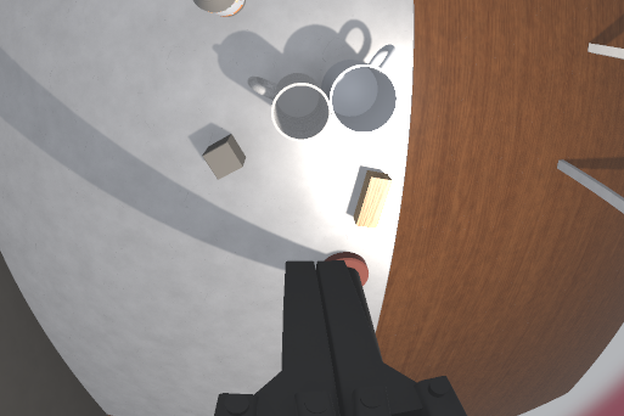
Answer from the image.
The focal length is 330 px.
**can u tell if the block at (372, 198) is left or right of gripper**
Going by the photo, right.

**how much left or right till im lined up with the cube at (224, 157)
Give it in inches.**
About 3in to the left, I think.

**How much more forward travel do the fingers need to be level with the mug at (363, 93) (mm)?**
Close to 366mm.

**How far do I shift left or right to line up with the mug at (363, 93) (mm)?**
For the mug at (363, 93): 117mm to the right.

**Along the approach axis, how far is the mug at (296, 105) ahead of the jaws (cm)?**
About 37cm.

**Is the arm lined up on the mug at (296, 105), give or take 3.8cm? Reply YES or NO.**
YES

